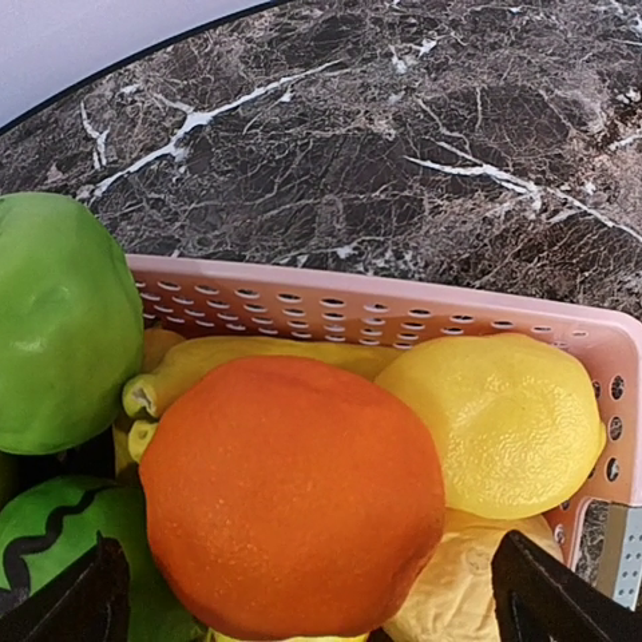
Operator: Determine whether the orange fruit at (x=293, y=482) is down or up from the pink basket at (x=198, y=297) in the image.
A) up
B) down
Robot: B)
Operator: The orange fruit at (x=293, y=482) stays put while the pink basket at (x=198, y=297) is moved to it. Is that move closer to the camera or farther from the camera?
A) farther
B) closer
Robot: B)
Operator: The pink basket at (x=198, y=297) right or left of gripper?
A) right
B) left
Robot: B)
